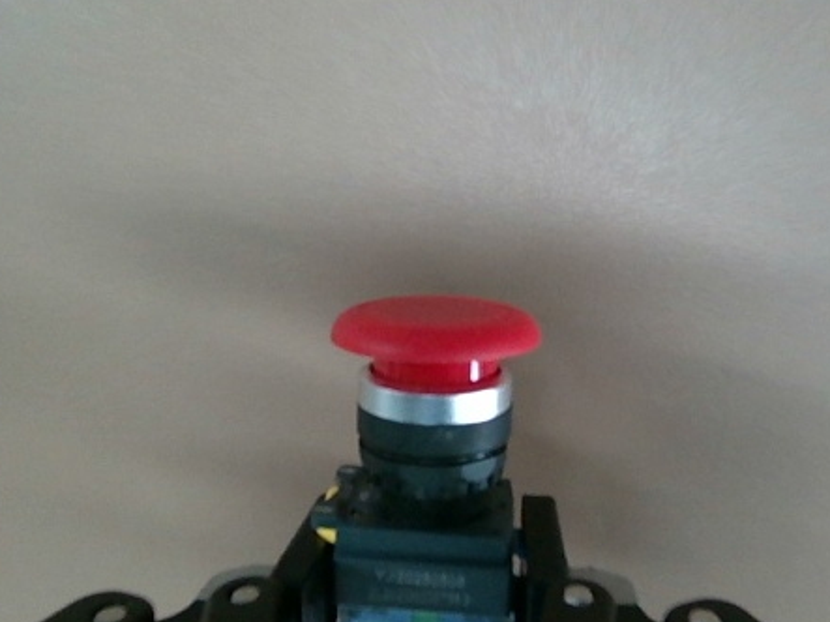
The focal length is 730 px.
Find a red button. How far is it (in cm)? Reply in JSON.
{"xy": [429, 343], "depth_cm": 13.9}
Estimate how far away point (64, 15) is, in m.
0.208
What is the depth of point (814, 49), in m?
0.194
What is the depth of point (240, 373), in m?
0.217
